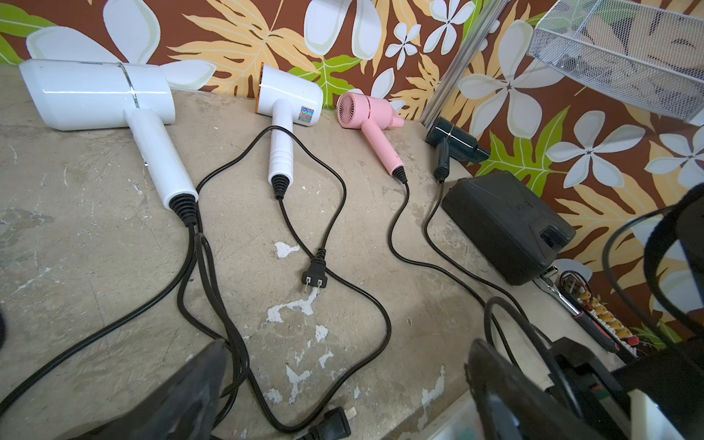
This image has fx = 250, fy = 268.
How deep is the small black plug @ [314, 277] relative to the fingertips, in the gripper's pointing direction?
5.8 in or so.
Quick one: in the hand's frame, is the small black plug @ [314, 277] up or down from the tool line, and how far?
It's 3.4 in down in the gripper's frame.
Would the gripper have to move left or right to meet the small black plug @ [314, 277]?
Left!
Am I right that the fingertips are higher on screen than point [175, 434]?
Yes.
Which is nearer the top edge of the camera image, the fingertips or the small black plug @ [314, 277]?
The small black plug @ [314, 277] is closer to the top edge than the fingertips.
